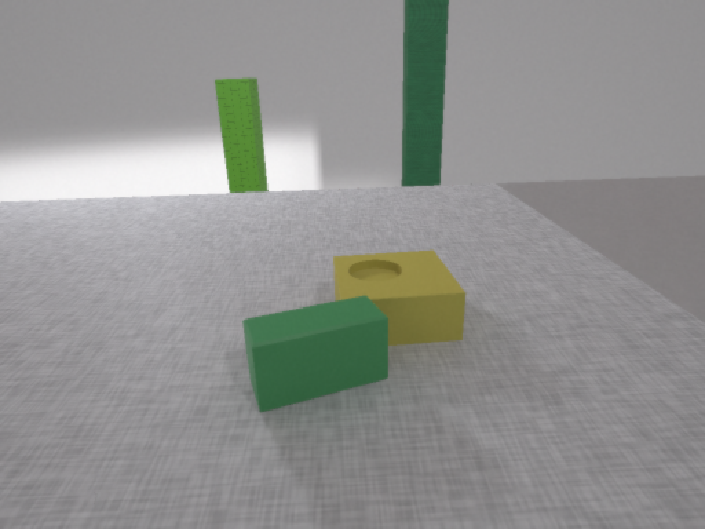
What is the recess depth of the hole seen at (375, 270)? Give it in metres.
Approximately 0.006 m

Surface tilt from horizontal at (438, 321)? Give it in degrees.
Approximately 90 deg

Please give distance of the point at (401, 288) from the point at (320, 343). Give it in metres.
Approximately 0.074 m

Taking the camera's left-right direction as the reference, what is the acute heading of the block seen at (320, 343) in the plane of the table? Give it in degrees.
Approximately 21 deg

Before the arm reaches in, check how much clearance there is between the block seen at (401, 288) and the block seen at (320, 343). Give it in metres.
Approximately 0.007 m

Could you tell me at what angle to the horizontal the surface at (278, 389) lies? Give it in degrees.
Approximately 90 deg

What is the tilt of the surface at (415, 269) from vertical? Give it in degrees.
Approximately 90 deg

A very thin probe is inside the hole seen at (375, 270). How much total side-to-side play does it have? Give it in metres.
Approximately 0.035 m

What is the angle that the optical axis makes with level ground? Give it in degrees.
Approximately 22 deg

